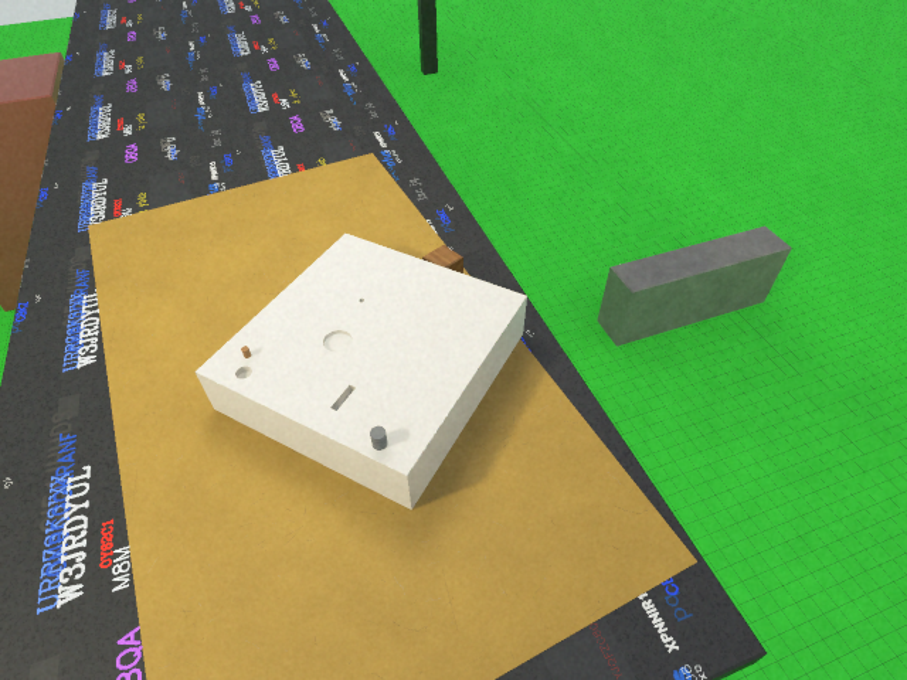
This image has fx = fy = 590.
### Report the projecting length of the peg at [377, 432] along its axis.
0.015 m

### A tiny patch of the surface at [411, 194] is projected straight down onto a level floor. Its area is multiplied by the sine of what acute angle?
88°

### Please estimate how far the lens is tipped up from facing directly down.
43°

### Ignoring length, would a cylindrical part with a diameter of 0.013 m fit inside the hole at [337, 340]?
Yes

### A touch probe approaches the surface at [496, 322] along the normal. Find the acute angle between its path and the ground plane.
89°

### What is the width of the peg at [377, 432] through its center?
0.012 m

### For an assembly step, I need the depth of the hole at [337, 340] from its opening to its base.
0.005 m

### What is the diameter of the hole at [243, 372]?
0.014 m

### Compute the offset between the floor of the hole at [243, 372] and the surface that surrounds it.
0.007 m

